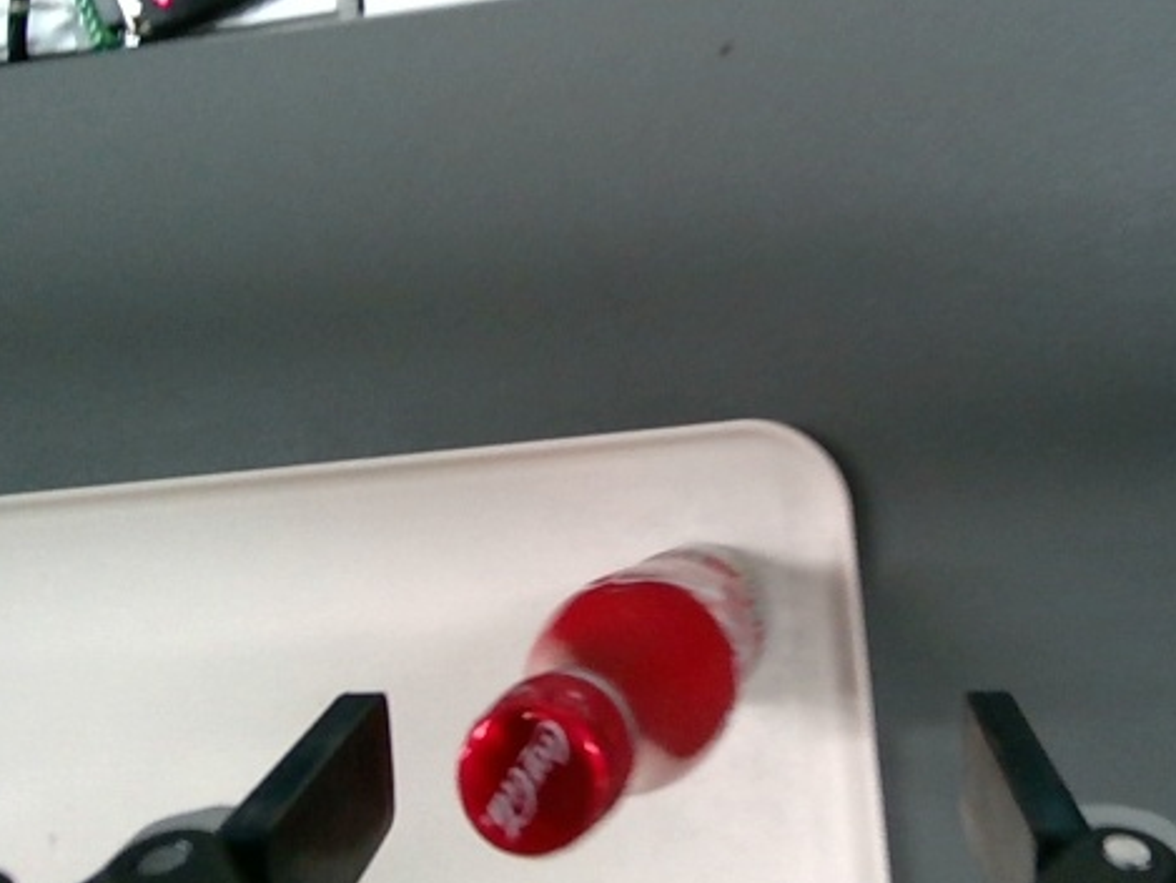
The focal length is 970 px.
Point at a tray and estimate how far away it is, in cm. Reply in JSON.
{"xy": [126, 648], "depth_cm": 35.7}
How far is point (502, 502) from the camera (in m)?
0.35
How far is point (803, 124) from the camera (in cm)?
35.6
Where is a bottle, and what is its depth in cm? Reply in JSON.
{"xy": [640, 666], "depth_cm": 20.9}
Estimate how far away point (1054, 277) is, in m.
0.34
